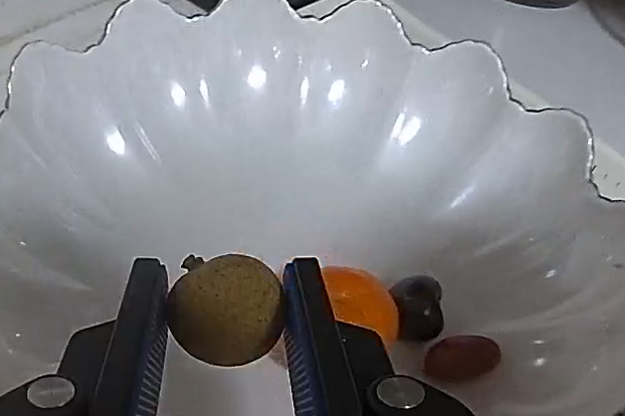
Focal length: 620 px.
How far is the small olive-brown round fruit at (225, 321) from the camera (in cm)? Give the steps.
Actual span ≈ 2.1 cm
Opposite edges: (218, 256), (230, 366)
Apparent span = √((230 - 218)² + (366 - 256)²) = 111 px
Depth = focal length × actual span / apparent span = 620 × 2.1 / 111 = 11.7 cm
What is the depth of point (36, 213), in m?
0.250
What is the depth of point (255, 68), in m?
0.312
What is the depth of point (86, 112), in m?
0.279
